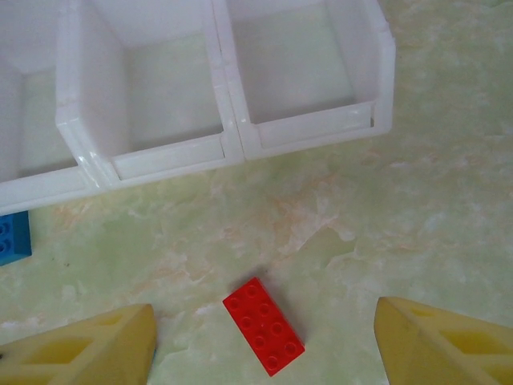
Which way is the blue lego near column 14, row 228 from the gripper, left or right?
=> I'd say left.
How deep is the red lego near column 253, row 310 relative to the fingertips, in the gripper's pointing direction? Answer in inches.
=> I'd say 4.2 in.
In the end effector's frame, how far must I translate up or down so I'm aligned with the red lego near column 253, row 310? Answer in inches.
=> It's 4.2 in down.
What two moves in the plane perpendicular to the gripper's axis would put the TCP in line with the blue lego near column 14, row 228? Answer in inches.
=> Move 8.8 in left and 2.9 in down.
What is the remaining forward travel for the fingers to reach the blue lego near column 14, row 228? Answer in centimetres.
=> I'd say 17.1 cm.
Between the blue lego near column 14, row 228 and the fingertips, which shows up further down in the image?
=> In the image, the fingertips appear further down.
